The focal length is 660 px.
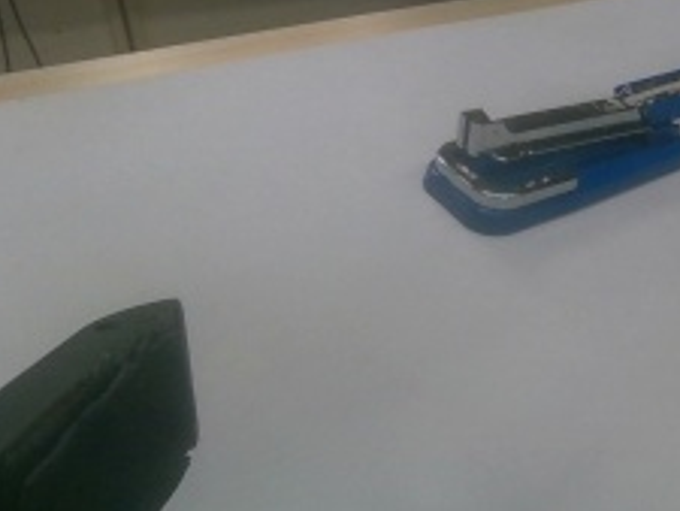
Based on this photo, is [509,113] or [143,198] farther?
[509,113]

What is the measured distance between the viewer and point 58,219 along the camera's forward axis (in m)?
0.29

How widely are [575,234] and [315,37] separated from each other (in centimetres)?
31.8

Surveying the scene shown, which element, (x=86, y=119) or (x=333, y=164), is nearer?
(x=333, y=164)

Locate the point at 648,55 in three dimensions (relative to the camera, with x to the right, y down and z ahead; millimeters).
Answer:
(210, -137, 426)

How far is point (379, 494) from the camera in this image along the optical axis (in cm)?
17.5

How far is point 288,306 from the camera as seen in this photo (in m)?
0.24

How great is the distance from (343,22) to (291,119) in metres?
0.22

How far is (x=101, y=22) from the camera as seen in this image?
4.663 feet

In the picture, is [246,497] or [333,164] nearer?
[246,497]

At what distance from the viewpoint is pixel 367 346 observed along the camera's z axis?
0.723 ft

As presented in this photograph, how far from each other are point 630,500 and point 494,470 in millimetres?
38

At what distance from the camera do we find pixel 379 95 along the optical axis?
380 mm

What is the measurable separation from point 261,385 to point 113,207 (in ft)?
0.41

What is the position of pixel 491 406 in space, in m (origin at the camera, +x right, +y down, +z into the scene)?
(0.047, 0.047, 0.197)

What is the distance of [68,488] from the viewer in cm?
6.6

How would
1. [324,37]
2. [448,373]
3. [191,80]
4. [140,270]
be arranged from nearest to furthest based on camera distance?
[448,373] → [140,270] → [191,80] → [324,37]

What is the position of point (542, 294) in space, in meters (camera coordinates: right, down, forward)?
(0.076, 0.015, 0.237)

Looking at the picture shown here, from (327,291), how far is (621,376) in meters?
0.11

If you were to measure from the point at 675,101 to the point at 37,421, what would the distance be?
316mm

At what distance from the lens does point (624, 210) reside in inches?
11.02

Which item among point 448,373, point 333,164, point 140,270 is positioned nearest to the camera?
point 448,373

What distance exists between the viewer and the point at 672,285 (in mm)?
238
